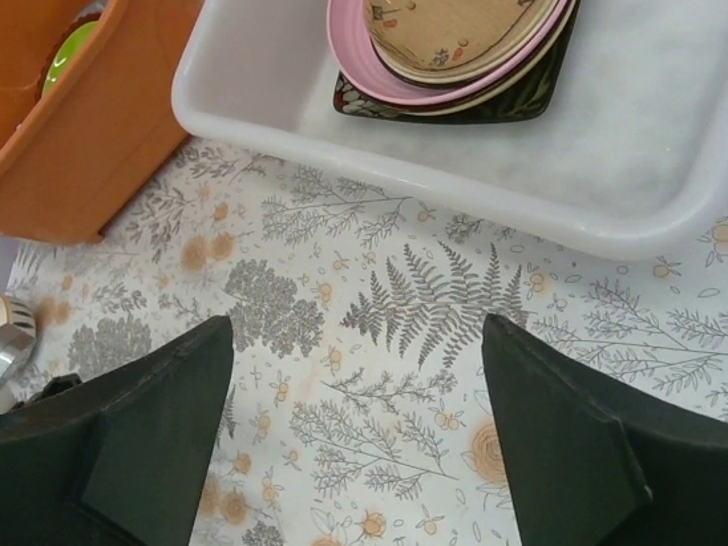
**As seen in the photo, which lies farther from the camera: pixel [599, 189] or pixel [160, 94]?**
pixel [160, 94]

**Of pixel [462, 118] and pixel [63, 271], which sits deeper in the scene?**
pixel [63, 271]

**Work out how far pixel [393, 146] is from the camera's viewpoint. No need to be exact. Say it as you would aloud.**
forty-five centimetres

